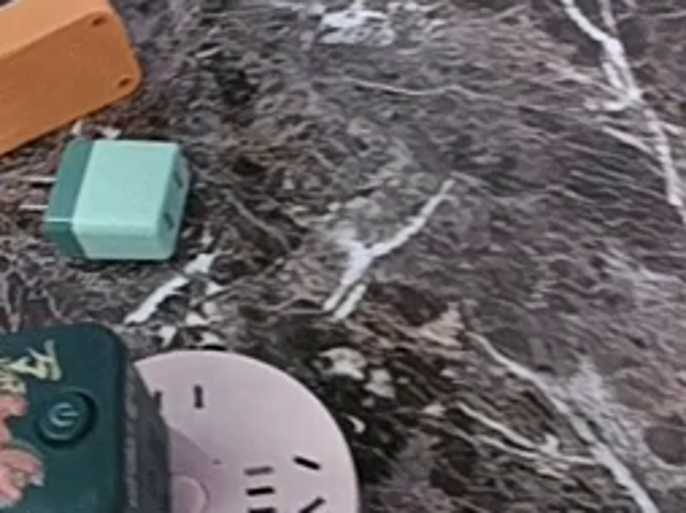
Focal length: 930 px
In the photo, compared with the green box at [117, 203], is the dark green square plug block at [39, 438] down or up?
Down
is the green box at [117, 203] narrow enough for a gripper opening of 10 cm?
Yep
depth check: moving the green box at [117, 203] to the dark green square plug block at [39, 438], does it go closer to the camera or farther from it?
Closer
